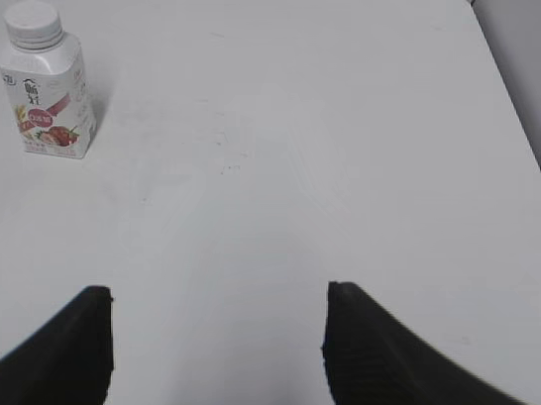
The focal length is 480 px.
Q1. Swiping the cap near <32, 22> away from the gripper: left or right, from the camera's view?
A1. Left.

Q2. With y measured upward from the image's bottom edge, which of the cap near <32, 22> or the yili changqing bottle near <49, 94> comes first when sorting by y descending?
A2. The cap.

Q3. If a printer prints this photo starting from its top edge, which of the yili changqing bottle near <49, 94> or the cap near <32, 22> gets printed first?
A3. The cap.

